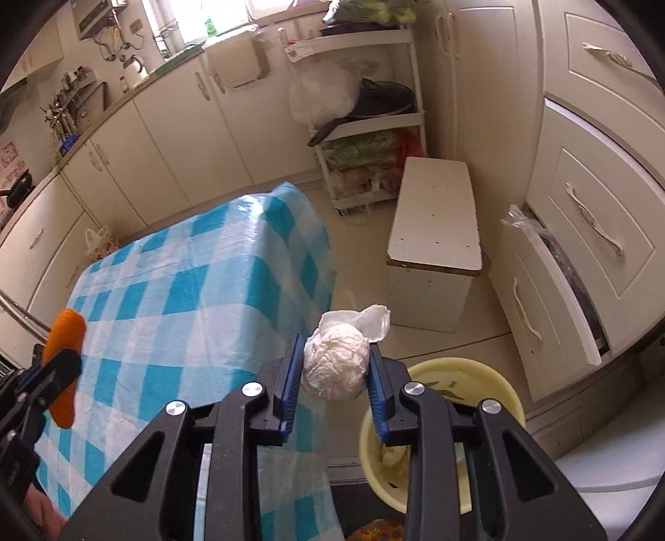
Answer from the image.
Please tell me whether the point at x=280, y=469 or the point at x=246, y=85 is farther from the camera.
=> the point at x=246, y=85
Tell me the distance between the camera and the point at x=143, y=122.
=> 71.4 centimeters
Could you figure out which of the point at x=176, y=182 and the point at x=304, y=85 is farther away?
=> the point at x=176, y=182
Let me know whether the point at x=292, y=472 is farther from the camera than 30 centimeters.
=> no
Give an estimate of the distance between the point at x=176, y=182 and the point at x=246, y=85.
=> 57.7 centimeters
